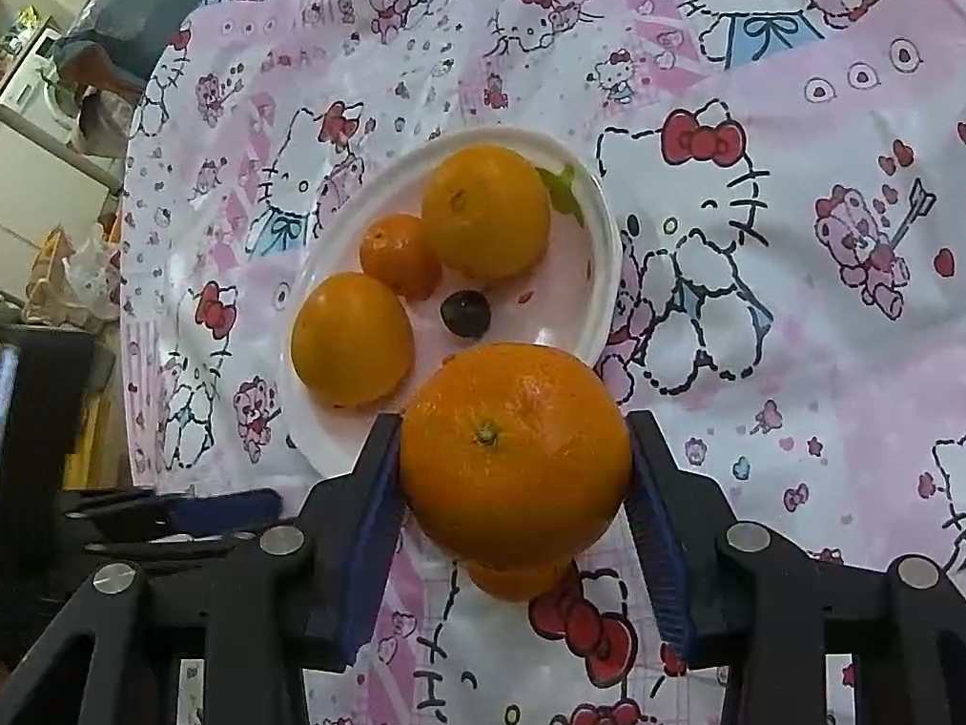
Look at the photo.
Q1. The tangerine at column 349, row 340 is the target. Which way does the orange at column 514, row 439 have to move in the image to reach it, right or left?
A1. left

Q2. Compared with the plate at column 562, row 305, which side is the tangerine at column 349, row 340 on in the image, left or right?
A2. left

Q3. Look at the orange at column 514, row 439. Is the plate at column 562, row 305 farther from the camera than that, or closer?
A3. farther

